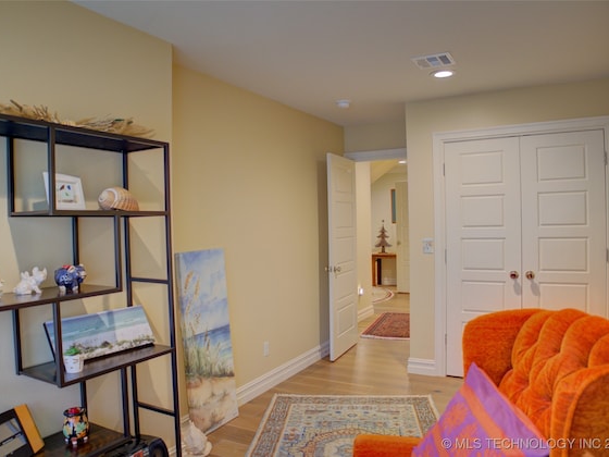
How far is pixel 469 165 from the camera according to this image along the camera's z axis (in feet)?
13.4

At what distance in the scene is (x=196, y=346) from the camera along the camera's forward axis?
10.3 feet

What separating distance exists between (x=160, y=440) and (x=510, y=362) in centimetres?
157

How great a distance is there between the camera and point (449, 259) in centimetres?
416

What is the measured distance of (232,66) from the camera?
124 inches

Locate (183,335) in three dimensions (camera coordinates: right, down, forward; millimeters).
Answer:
(-802, 708, 3071)

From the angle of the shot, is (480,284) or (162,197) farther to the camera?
(480,284)

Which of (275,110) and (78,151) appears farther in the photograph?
(275,110)

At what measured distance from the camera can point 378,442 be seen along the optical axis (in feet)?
5.44

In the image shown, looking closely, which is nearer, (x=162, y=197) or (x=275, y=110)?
(x=162, y=197)

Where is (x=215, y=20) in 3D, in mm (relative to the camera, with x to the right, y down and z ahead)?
(-457, -1071, 2398)

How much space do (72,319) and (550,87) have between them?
12.5 feet

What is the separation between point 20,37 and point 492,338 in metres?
2.17

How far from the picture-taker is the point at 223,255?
3399 millimetres

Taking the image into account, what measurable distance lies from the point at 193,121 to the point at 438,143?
217cm

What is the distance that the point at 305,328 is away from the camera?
461cm

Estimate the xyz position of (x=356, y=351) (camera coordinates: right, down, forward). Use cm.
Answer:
(55, 132, 504)

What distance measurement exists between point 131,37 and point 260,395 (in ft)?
9.09

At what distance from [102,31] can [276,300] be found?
100 inches

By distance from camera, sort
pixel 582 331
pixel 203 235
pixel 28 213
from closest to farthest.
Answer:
pixel 582 331 < pixel 28 213 < pixel 203 235

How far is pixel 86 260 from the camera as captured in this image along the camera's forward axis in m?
2.21

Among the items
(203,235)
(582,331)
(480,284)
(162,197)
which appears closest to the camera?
(582,331)

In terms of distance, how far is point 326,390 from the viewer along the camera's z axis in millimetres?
3896
